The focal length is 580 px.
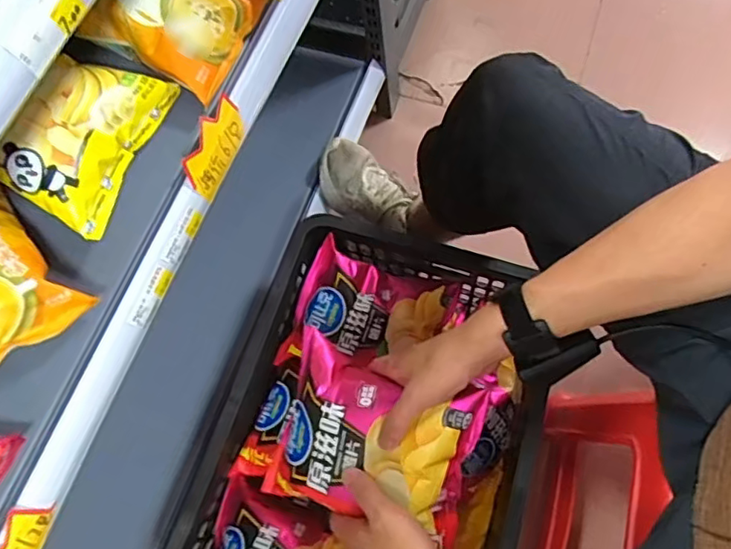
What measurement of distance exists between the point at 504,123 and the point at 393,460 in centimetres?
29.1

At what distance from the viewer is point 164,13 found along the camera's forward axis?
1.787ft

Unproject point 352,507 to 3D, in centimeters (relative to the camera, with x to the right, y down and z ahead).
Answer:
(-0.9, 19.6, 50.1)

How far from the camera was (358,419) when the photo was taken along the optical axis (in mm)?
504

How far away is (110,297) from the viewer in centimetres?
54.1

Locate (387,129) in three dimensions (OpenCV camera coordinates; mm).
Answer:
(42, -265, 1053)

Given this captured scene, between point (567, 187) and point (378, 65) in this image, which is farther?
point (378, 65)

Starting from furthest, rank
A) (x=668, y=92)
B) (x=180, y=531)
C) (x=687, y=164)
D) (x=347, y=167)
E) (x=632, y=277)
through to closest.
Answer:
1. (x=668, y=92)
2. (x=347, y=167)
3. (x=180, y=531)
4. (x=687, y=164)
5. (x=632, y=277)

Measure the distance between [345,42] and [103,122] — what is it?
0.55m

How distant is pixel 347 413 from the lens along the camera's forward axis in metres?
0.51

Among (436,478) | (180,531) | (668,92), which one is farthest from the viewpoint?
(668,92)

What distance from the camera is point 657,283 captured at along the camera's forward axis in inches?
15.17

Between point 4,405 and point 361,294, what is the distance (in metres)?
0.35

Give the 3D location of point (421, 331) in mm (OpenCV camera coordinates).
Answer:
(66, 66, 673)

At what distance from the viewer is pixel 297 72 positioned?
91.8cm

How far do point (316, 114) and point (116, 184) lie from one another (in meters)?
0.44

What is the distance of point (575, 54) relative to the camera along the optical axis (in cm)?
136.4

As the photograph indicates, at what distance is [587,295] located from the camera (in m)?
0.41

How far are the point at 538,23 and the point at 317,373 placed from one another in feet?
3.71

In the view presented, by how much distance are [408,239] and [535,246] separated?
0.23m

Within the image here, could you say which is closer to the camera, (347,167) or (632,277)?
(632,277)

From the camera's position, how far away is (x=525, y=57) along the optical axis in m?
0.48

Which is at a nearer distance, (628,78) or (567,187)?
(567,187)
